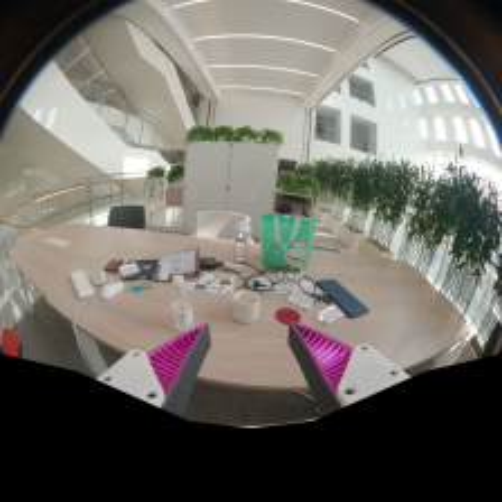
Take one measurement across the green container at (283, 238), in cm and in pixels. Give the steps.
True span ≈ 24.2 cm
Opposite edges: (261, 239), (310, 244)
Span in pixels = sqrt((310 - 261)^2 + (244 - 239)^2) = 49 px
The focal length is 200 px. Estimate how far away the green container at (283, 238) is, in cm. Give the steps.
Depth = focal length * true span / span in pixels = 200 * 24.2 / 49 = 98.8 cm
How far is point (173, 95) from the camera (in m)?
3.627
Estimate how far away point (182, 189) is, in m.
3.059
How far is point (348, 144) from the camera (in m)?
6.154
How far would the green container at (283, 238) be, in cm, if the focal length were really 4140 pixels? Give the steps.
Depth = focal length * true span / span in pixels = 4140 * 24.2 / 49 = 2044.7 cm
